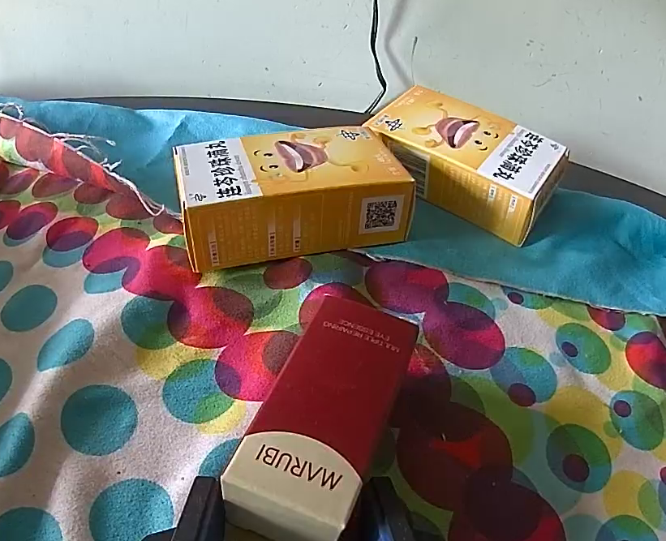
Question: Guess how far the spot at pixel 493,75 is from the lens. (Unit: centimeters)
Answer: 28.6 cm

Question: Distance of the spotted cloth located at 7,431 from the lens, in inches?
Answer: 4.9 in

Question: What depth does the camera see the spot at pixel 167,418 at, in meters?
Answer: 0.136 m

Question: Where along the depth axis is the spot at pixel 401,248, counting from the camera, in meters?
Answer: 0.201 m

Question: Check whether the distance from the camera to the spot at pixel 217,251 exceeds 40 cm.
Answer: Nope

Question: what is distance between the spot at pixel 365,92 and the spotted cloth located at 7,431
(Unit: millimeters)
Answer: 279 mm

